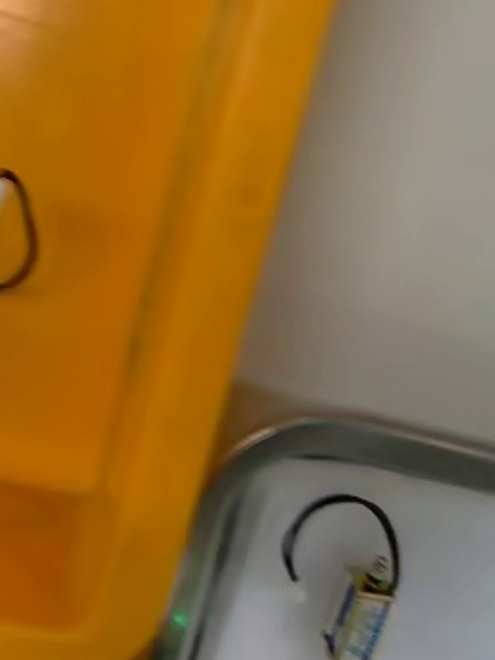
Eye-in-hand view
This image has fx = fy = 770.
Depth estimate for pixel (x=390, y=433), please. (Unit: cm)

22.4 cm.

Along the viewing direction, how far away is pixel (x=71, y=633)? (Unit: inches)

Its depth is about 7.3 in.

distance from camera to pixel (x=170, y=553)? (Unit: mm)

I'd say 184 mm.

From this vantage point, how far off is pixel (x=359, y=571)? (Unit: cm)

It's about 25.9 cm away.

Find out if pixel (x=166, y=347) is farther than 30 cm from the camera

no

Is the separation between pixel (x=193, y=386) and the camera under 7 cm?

no

